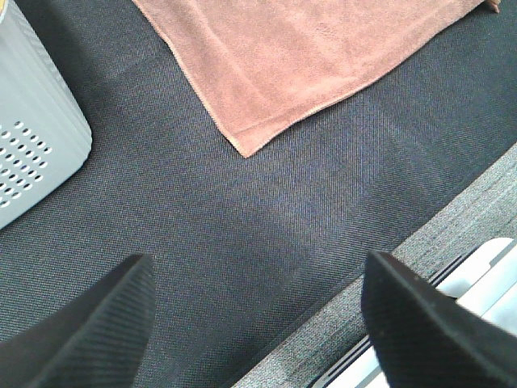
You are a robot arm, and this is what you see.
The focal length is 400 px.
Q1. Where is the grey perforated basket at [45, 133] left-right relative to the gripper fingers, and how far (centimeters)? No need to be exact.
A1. Best guess: 16 cm to the left.

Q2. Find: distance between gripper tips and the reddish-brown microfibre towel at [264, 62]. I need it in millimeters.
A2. approx 323 mm

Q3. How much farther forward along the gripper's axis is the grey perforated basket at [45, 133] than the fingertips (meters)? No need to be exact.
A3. 0.19 m.

